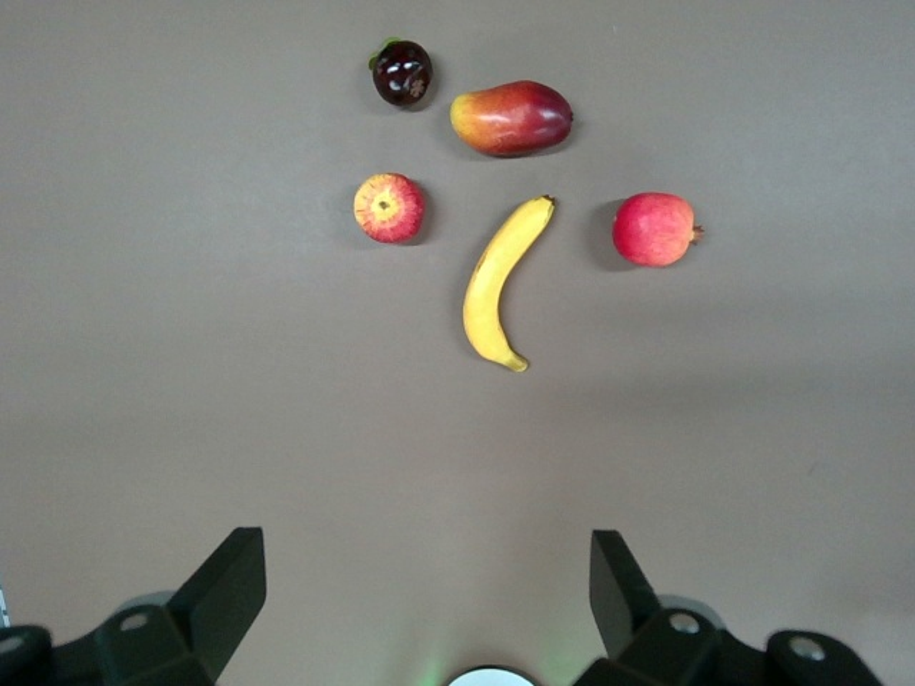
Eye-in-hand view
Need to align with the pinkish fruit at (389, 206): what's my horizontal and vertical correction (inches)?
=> 2.5 to the left, 6.7 up
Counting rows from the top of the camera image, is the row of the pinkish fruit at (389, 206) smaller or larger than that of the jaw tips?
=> smaller
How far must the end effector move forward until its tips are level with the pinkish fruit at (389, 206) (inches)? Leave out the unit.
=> 16.1
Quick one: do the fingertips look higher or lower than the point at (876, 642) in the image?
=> higher
